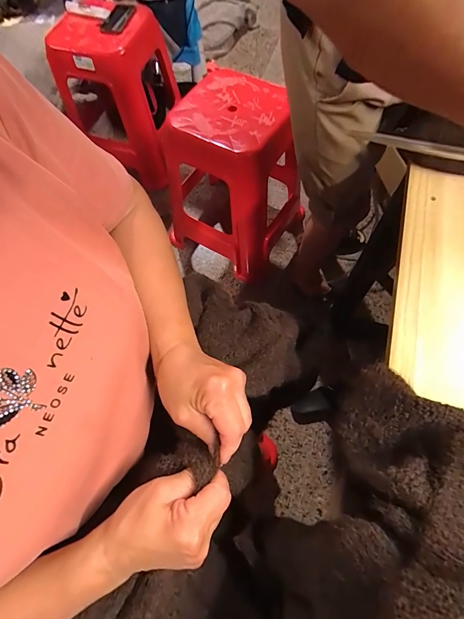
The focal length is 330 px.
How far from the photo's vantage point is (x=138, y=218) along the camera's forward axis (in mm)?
347

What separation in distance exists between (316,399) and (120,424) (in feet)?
2.736

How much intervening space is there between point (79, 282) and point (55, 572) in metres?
0.215

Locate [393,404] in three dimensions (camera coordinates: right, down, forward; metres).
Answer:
(0.164, 0.097, 0.337)

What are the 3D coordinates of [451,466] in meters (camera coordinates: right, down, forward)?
(0.189, 0.135, 0.286)

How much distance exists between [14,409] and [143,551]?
0.139 m

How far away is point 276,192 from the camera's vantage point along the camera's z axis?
1.398 meters

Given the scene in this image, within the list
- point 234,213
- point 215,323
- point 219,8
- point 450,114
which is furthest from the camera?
point 219,8

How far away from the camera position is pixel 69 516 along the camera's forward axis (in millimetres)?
255

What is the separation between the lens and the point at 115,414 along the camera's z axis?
271 millimetres

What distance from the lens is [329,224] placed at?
77.3cm

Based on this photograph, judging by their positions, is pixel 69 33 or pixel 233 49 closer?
pixel 69 33

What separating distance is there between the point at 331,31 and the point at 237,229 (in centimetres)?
78.3

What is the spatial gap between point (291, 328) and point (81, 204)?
14.53 inches

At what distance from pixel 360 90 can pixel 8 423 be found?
1.881 feet

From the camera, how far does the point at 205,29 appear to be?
5.608 feet

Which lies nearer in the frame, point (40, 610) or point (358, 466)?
point (40, 610)

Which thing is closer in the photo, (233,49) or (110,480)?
(110,480)

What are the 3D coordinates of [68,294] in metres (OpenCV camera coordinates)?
(-0.113, -0.011, 0.231)

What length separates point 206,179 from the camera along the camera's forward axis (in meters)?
1.385

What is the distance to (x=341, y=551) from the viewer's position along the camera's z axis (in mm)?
276

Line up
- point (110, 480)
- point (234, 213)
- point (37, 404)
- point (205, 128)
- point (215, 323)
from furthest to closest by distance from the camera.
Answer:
point (234, 213), point (205, 128), point (215, 323), point (110, 480), point (37, 404)

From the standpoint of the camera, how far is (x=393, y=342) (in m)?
0.405
